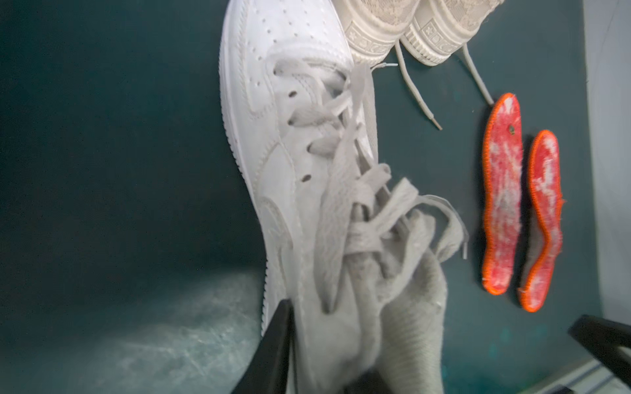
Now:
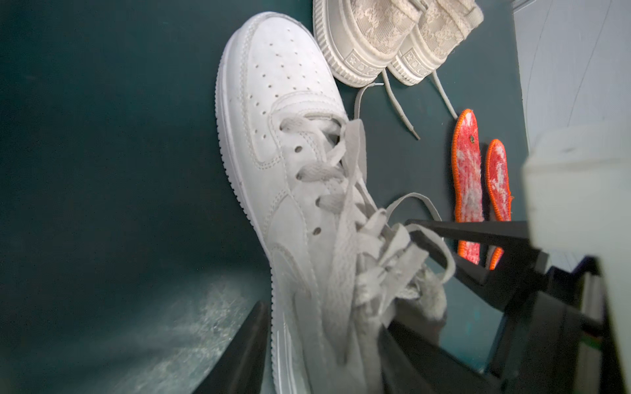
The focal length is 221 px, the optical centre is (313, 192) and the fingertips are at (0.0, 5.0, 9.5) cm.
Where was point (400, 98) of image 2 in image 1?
[418, 81]
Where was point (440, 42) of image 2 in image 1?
[468, 8]
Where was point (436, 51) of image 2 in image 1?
[463, 20]
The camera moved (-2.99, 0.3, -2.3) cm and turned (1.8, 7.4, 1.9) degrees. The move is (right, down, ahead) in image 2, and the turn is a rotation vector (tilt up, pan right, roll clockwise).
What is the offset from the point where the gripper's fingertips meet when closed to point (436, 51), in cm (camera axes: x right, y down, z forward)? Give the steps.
In image 1: (463, 20)
Lens distortion: small
With the camera's turn undone = (463, 20) rotated by (-1.8, -7.4, -1.9) degrees = (417, 39)
Shift in x = 417 − 436 = -19 px
Pixels from centre = 417 − 313 = 104 px
Depth = (focal length × move right − pixels from centre × move ahead) / shift = (221 × (-2.99) − 104 × (-2.3)) / (-19) = (-660.79 − (-239.2)) / (-19) = -421.59 / (-19) = 22.2 cm
Right of the camera ≈ 12.4 cm
Down from the camera ≈ -13.4 cm
Offset = (right, down, depth) − fingertips = (12.4, -13.4, 22.2) − (0.0, 5.0, 9.5) = (12.4, -18.4, 12.7) cm
Between the fingers? no
